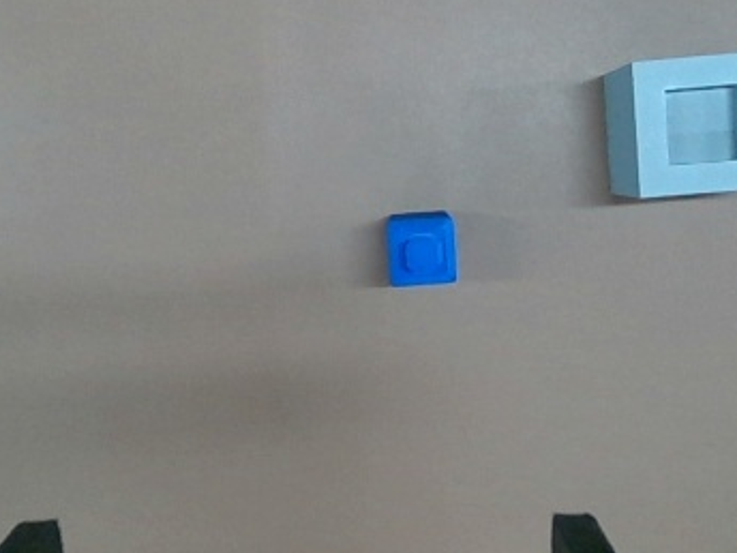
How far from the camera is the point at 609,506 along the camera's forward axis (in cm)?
65.7

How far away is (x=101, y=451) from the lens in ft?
2.191

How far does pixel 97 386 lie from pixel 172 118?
22.1 centimetres

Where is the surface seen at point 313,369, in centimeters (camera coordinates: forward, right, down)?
(65.3, -4.3, 7.2)

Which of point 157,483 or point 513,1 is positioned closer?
point 513,1

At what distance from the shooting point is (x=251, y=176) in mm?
635

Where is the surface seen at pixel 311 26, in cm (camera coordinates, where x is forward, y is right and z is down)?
(61.8, -4.3, -19.0)

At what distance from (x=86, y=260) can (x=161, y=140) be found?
112mm

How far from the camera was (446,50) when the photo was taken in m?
0.617

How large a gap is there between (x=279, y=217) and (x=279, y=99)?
3.56 inches

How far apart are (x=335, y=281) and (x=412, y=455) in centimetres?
15.0

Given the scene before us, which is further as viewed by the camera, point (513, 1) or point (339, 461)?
point (339, 461)

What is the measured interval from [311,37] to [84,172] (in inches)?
8.10

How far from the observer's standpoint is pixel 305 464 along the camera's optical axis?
66.3cm

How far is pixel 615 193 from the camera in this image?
2.044 feet

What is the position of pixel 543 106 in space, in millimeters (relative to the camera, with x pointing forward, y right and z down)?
(620, 132, -129)

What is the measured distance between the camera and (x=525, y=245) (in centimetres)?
63.4

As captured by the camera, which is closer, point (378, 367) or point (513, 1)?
point (513, 1)

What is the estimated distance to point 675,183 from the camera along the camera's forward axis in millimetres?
544

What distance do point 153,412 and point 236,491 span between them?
0.301 ft

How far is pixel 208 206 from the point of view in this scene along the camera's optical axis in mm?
639
